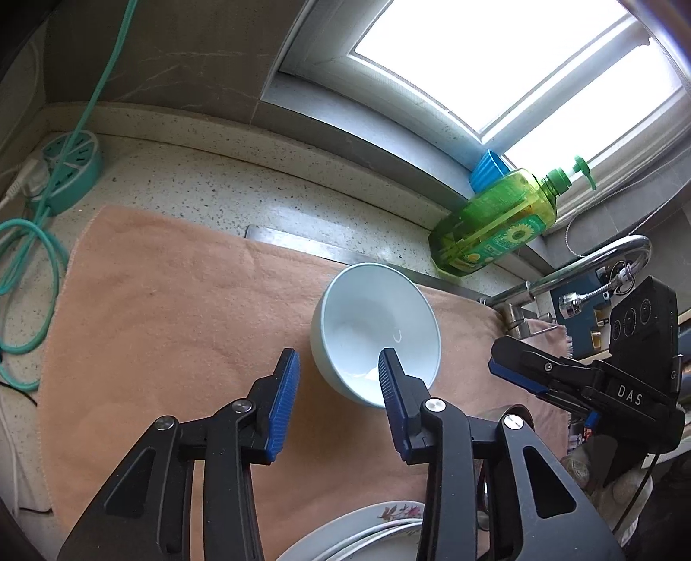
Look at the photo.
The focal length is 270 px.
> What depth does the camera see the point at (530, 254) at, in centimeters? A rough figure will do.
51 cm, roughly.
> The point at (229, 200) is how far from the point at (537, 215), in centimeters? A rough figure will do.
Straight line: 38 cm.
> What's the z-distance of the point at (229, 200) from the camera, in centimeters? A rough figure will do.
That's 27 cm.
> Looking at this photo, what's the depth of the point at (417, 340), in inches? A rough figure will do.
9 in from the camera.
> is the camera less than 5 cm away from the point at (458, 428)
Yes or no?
no
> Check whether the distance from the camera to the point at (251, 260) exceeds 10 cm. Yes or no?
yes
